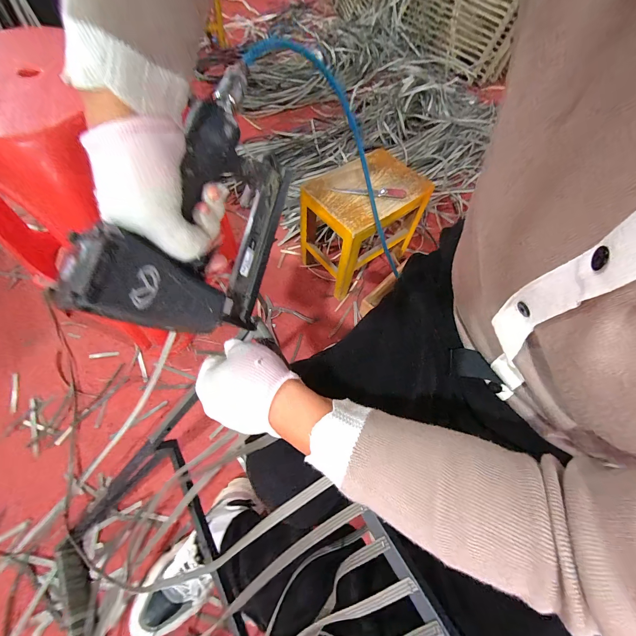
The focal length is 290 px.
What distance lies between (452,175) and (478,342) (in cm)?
119.2

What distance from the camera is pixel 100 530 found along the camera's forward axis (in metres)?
0.570

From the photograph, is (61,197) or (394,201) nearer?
(61,197)

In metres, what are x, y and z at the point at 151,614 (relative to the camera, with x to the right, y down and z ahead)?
(-0.271, 0.484, 0.479)

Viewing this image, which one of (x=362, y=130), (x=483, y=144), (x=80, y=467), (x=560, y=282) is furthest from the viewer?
(x=483, y=144)

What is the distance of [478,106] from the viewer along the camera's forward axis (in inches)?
59.57

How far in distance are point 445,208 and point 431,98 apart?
0.605m

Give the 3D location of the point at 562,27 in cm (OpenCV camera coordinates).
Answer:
(11.5, -13.7, 13.8)

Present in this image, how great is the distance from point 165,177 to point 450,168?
52.46 inches

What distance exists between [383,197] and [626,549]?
68.5cm

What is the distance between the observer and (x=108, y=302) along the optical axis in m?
0.189

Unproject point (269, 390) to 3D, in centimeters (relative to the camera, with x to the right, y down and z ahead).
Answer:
(-4.0, 5.9, 23.9)

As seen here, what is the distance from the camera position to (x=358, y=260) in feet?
2.562

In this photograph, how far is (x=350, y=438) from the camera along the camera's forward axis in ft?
0.719

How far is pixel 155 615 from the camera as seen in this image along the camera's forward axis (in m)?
0.479

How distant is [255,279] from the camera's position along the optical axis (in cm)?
31.5

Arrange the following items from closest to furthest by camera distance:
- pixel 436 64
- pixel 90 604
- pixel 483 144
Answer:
pixel 90 604
pixel 483 144
pixel 436 64

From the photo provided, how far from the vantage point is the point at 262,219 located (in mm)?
321

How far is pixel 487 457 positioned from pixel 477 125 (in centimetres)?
167.9

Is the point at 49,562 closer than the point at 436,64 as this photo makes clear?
Yes

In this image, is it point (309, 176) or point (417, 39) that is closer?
point (309, 176)

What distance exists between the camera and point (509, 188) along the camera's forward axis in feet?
0.620

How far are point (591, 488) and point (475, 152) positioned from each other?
1.486 metres
